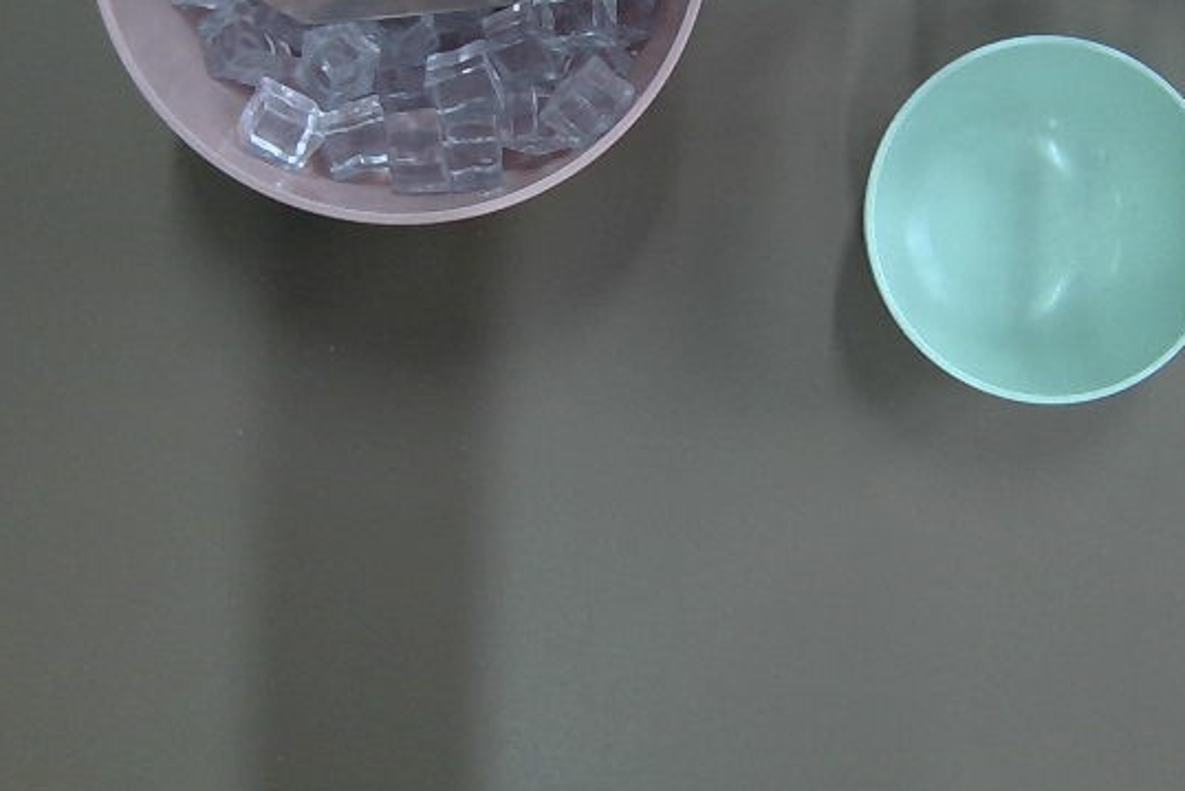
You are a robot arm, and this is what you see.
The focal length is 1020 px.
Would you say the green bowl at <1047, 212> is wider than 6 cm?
Yes.
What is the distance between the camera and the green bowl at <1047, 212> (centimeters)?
~42.2 cm.
